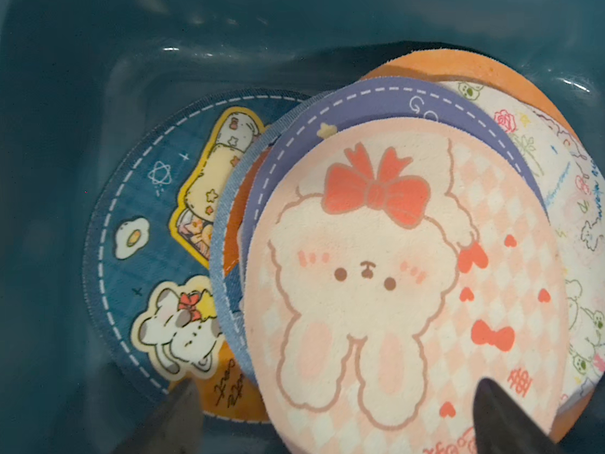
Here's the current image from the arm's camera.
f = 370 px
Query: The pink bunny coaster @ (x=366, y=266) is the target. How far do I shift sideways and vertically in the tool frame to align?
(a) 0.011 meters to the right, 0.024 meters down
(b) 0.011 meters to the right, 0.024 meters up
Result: (a) 0.011 meters to the right, 0.024 meters down
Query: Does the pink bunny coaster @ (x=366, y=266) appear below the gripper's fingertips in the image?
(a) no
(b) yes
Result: (a) no
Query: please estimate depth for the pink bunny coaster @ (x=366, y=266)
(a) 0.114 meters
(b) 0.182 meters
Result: (b) 0.182 meters
